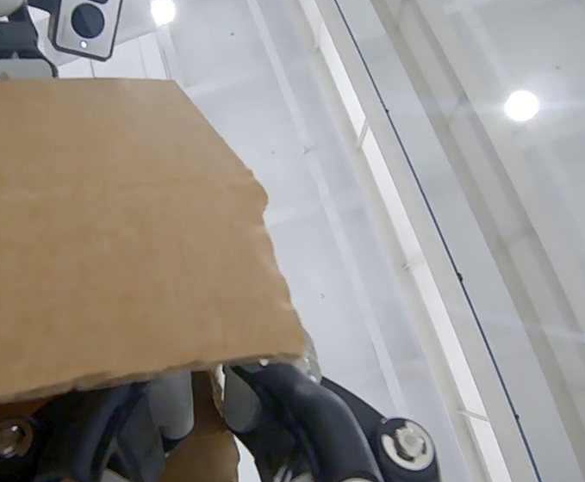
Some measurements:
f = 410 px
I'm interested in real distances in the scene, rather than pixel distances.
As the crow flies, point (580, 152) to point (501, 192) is 0.8m.
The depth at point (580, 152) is 4.6m.
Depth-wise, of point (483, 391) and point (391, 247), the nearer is point (483, 391).
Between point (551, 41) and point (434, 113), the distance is 1.3m.
